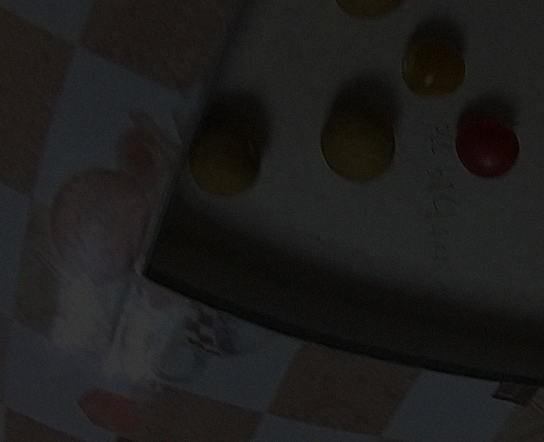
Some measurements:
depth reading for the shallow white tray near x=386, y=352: 19.6 cm.
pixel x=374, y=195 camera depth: 19.9 cm.
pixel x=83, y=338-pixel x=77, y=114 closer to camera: Pixel x=77, y=114.
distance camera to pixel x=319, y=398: 24.7 cm.
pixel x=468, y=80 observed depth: 18.1 cm.
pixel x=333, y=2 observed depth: 17.1 cm.
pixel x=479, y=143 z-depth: 17.4 cm.
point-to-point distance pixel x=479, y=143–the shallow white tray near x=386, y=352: 8.8 cm.
